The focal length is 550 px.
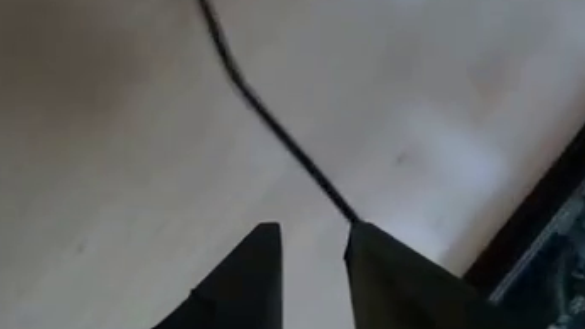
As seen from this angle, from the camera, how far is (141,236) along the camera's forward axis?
13.1cm

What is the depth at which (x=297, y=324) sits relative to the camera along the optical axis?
0.706 ft

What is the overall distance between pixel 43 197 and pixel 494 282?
0.299m

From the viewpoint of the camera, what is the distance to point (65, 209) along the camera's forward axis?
111 millimetres

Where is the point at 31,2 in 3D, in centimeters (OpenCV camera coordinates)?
(-4.2, -2.6, 8.6)

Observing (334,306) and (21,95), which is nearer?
(21,95)

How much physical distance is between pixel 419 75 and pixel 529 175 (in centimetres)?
17.9

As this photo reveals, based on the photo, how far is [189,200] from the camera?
13.6cm

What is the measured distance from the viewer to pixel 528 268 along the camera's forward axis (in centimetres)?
35.5

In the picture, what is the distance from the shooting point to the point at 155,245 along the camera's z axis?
0.445 feet

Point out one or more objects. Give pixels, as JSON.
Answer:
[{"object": "cord", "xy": [236, 78]}]

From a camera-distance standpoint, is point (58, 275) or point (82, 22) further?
point (58, 275)

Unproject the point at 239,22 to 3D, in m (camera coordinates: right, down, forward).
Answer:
(-0.012, -0.031, 0.118)

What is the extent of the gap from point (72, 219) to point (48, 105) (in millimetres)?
28

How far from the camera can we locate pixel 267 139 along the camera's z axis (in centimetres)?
14.5

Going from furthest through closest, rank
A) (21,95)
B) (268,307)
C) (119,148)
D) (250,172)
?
(250,172) → (119,148) → (21,95) → (268,307)

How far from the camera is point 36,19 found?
0.088 m
